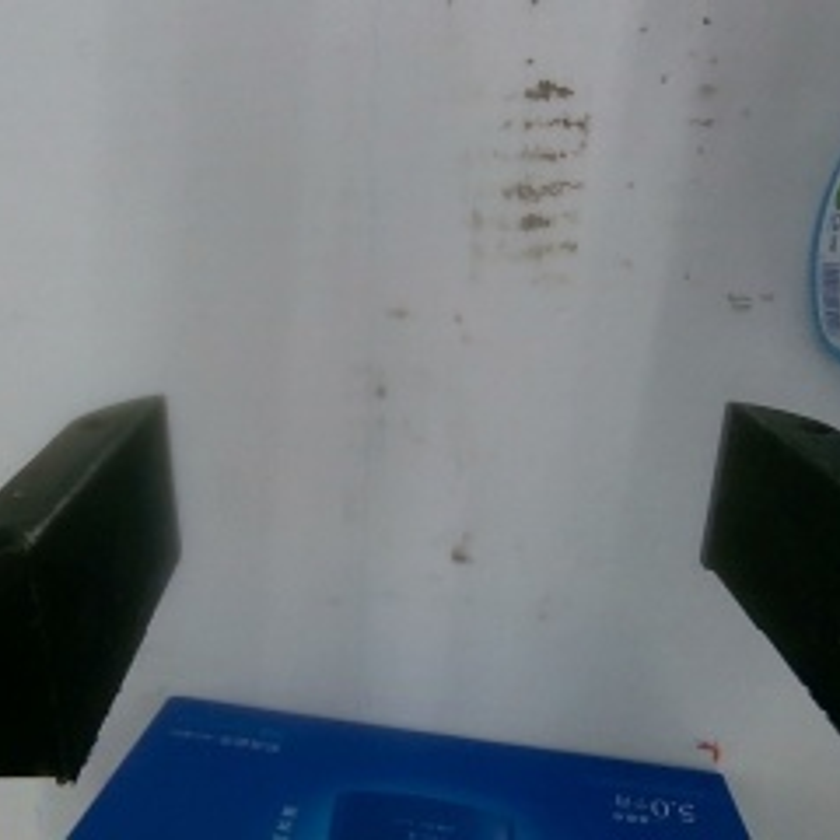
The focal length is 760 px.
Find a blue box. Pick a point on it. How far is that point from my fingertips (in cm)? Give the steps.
Where the fingertips would meet: at (437, 463), depth ~ 11.2 cm
Blue box: at (236, 775), depth ~ 29.9 cm
Forward = object depth - fingertip depth = 29.9 - 11.2 = 18.7 cm
Right of the fingertips ~ -6.1 cm
Down from the fingertips ~ 13.5 cm
Total distance = sqrt(forward**2 + right**2 + down**2) = sqrt(18.7**2 + (-6.1)**2 + 13.5**2) = 23.9 cm
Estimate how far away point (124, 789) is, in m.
0.288
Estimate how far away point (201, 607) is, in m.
0.334
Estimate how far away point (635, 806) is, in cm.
29.3
